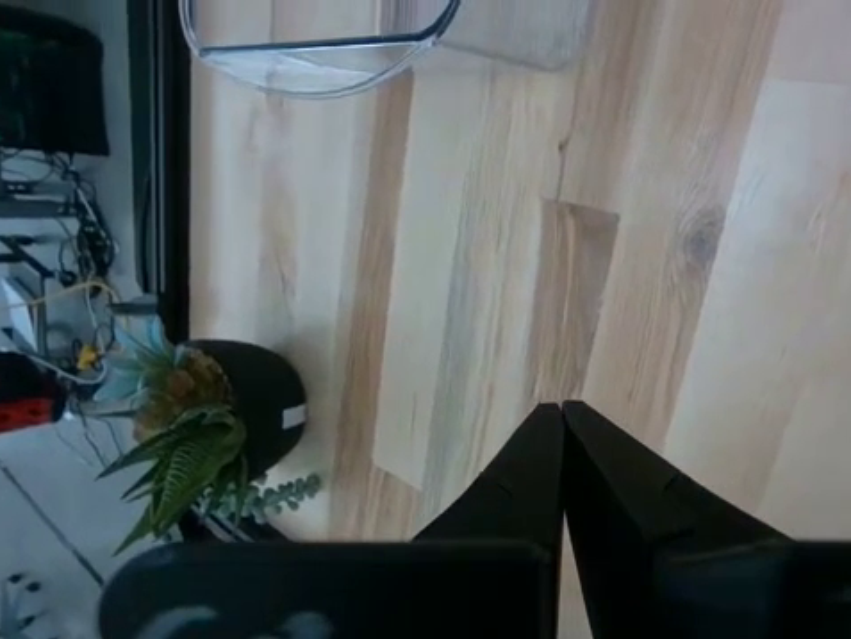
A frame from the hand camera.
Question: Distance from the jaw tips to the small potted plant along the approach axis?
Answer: About 21 centimetres along the axis.

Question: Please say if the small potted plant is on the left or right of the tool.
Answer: Left for the small potted plant.

